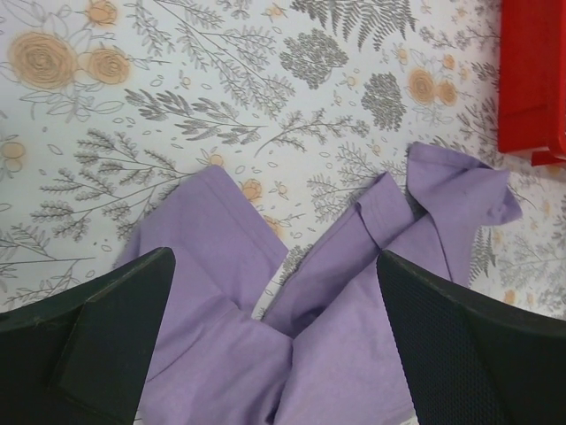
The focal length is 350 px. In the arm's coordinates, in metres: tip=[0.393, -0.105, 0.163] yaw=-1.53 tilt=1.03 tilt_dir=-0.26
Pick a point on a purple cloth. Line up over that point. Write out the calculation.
Purple cloth: pixel (319, 363)
Going straight down, the gripper lands at: (196, 251)
Offset right in the picture ≈ 0.080 m
Offset up in the picture ≈ -0.081 m
Picture right, in the arm's axes = (cos(yaw), sin(yaw)) = (cos(-1.53), sin(-1.53)) = (0.041, -0.999)
Picture up, in the arm's axes = (-sin(yaw), cos(yaw)) = (0.999, 0.041)
Move = offset right · picture right + offset up · picture up = 0.080 · (0.041, -0.999) + (-0.081) · (0.999, 0.041) = (-0.078, -0.083) m
Goal = tip + move = (0.393, -0.105) + (-0.078, -0.083) = (0.315, -0.188) m
Distance to move = √((-0.078)² + (-0.083)²) = 0.114 m
Already lined up (within 0.02 m)? 0.114 ≥ 0.02, so no
